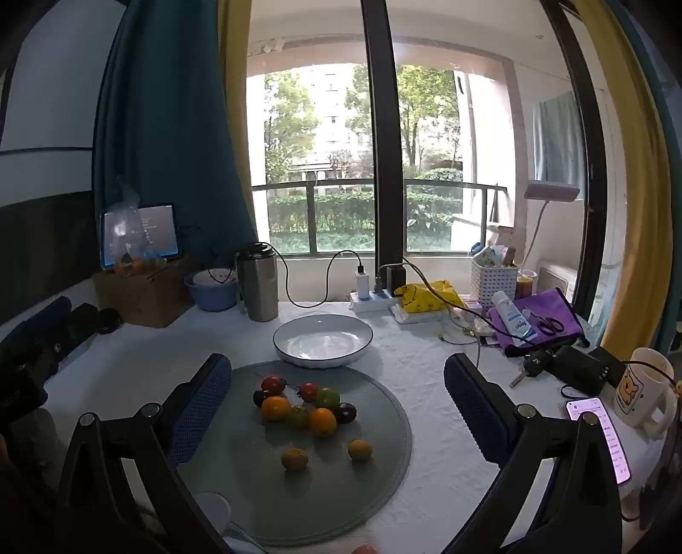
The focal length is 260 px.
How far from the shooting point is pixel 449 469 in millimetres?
206

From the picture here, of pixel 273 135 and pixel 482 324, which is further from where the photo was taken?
pixel 273 135

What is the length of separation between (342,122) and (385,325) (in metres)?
1.924

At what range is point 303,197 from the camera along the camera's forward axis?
2.107 m

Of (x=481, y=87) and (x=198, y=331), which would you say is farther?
(x=481, y=87)

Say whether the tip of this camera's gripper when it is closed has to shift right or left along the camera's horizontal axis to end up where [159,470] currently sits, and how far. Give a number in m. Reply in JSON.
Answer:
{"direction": "left", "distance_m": 0.045}

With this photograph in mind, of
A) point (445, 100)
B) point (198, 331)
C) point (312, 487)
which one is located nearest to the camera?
point (312, 487)

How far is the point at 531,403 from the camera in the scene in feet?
0.852

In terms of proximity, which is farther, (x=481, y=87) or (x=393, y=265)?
(x=481, y=87)

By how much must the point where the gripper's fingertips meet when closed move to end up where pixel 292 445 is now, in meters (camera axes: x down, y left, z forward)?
(0.158, 0.053, 0.127)

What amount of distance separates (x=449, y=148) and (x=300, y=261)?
1702 millimetres

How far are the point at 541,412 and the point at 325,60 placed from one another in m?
2.546

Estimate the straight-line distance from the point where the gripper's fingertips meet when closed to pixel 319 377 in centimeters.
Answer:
28.4

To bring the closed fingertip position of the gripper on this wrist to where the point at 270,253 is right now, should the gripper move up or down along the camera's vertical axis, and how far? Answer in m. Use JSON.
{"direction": "up", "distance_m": 0.092}

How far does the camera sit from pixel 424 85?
1857 millimetres

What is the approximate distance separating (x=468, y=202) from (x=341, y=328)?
2130 millimetres

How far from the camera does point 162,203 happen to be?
2.085 ft

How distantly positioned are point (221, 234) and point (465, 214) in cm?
214.8

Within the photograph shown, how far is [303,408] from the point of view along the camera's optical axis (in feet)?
0.952

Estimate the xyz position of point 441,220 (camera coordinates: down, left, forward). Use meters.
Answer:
(-0.513, -0.929, 2.180)

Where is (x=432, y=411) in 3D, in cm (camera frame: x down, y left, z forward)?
(17.6, -12.5, 29.7)

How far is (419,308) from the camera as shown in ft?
1.756

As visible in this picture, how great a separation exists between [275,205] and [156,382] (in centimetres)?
198.4

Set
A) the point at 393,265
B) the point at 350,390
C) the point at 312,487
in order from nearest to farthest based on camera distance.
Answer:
the point at 312,487, the point at 350,390, the point at 393,265

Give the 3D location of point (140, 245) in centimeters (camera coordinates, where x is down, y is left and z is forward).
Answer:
(-8.2, 48.9, 51.6)

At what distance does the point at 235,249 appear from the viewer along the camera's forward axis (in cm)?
66.3

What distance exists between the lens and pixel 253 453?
241 millimetres
